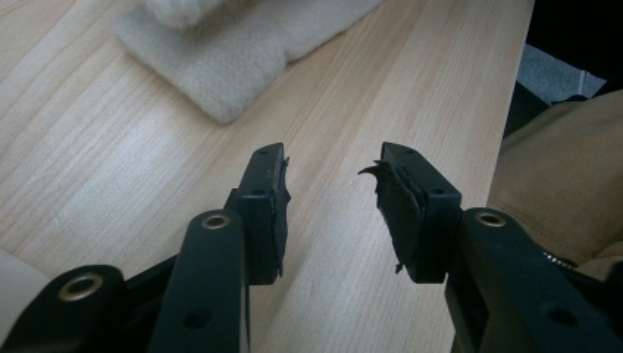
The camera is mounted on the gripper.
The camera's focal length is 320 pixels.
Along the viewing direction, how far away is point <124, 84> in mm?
156 mm
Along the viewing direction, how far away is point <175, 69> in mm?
148 mm
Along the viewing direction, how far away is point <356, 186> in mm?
164 mm
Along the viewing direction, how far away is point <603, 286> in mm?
61 mm
